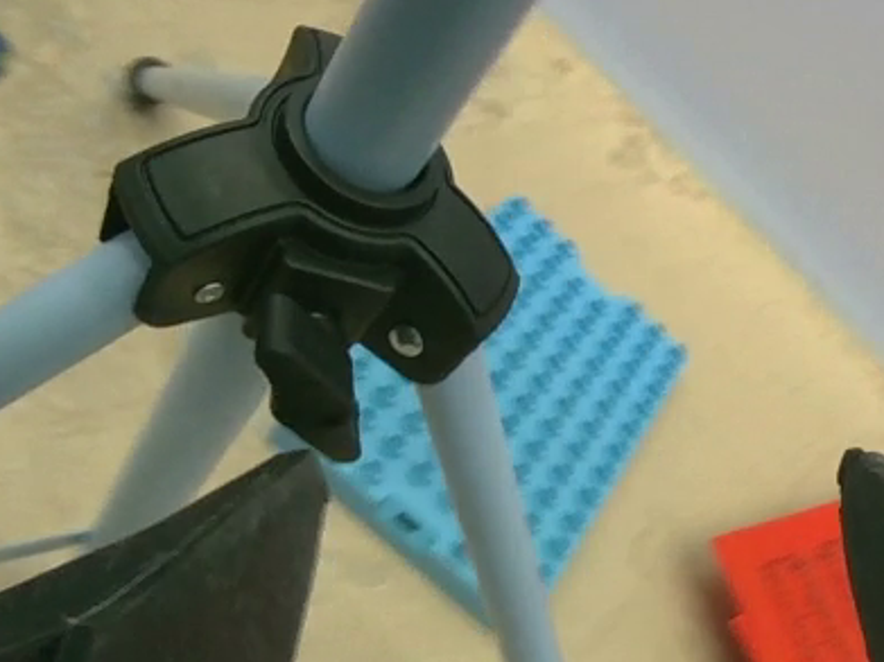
> How much jaw opening does the small black knob seen at (304,358) require? A rough figure will do.
11 mm
> Guess the length of the small black knob seen at (304,358). A rough figure will do.
21 mm
> How far into the scene is the black tripod hub, counting from the camera? A rough figure will do.
138 mm
> I want to know how far the small black knob seen at (304,358) is from the camera. A rough figure will do.
134 mm
